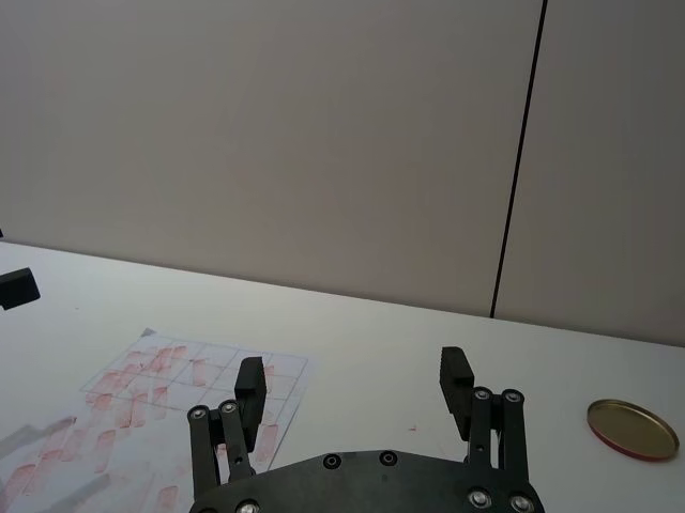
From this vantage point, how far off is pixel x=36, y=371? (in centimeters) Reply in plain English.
The z-distance from the camera to pixel x=36, y=371 is 41.1 centimeters.
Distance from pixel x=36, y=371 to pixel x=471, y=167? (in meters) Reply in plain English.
Pixel x=471, y=167 and pixel x=36, y=371 are 0.492 meters apart.
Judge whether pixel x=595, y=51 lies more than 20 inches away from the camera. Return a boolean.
false
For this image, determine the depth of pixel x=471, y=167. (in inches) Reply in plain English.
The camera sees pixel x=471, y=167 at a depth of 18.1 inches.
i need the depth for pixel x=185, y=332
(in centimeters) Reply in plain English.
The estimated depth of pixel x=185, y=332 from the camera is 47.8 centimeters.
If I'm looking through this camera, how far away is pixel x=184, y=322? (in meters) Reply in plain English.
Pixel x=184, y=322 is at a depth of 0.499 meters.
